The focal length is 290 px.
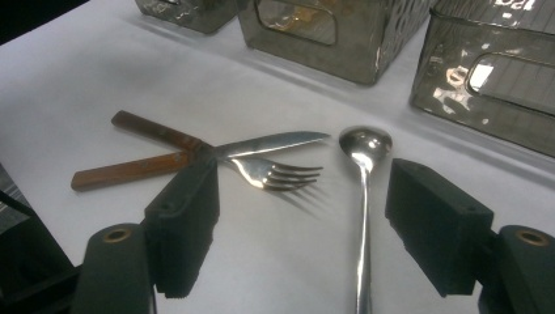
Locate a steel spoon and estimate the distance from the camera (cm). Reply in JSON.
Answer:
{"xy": [363, 170], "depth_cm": 19.5}

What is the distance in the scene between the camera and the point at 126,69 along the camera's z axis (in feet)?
1.05

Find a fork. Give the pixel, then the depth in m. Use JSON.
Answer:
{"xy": [170, 162], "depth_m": 0.216}

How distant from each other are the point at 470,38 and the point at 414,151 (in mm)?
77

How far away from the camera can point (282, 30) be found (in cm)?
25.9

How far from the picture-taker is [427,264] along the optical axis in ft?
0.27

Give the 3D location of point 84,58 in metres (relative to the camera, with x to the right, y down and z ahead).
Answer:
(-0.239, -0.123, 0.350)

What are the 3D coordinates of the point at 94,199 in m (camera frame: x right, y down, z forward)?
(-0.142, 0.033, 0.220)

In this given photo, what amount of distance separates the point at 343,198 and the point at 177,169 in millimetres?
125

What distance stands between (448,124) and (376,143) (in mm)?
58

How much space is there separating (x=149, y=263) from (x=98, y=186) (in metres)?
0.19

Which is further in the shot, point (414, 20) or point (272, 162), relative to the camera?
point (414, 20)

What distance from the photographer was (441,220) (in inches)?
2.89

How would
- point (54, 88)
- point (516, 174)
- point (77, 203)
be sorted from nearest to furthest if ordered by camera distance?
point (516, 174) → point (77, 203) → point (54, 88)

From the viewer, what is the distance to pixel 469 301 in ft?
0.45

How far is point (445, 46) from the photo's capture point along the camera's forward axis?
0.572 ft

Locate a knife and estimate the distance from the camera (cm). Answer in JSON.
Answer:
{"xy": [196, 144], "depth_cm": 22.6}

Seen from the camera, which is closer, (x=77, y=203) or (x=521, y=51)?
(x=521, y=51)

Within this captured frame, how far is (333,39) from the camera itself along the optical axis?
0.819 ft

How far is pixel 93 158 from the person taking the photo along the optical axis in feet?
0.81
